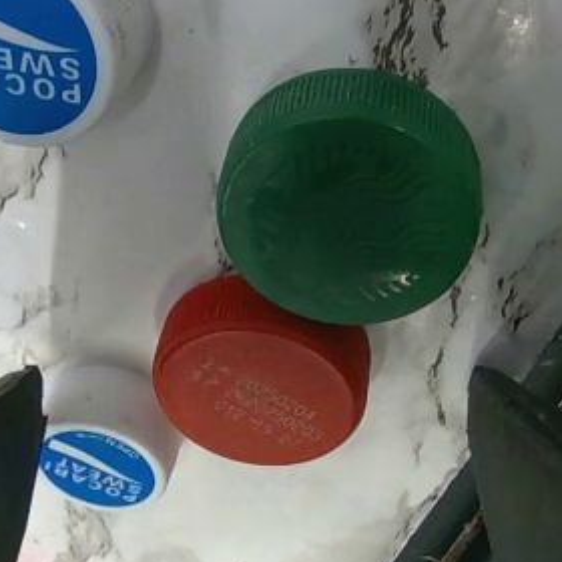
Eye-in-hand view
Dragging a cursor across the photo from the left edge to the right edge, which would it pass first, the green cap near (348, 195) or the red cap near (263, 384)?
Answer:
The red cap
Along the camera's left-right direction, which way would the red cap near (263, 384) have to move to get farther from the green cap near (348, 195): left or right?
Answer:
Left
